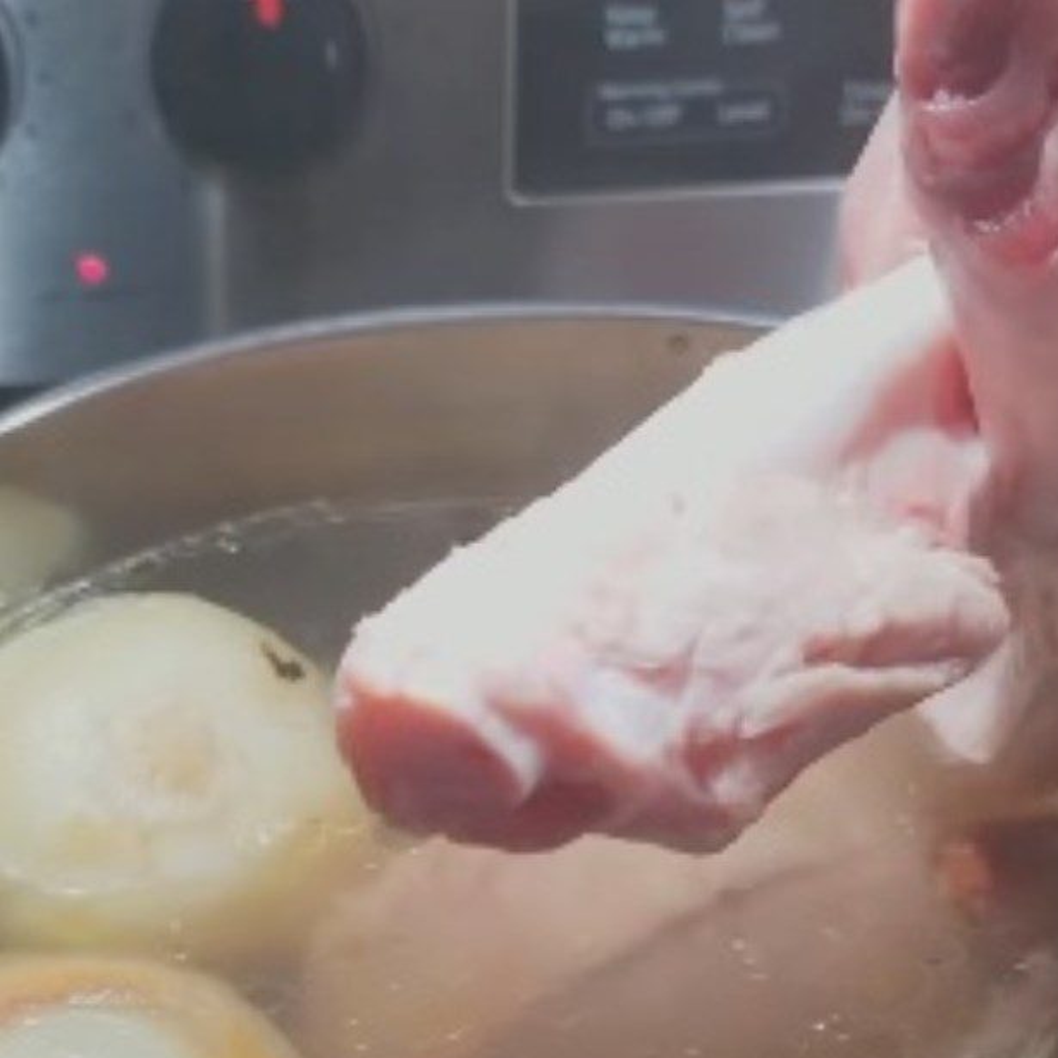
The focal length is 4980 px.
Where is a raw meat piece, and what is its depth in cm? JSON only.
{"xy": [695, 601], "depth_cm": 71.5}
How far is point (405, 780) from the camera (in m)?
0.70
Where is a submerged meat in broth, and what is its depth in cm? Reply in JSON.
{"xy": [731, 1031], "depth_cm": 85.3}
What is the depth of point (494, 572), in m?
0.71
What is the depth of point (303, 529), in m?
0.97
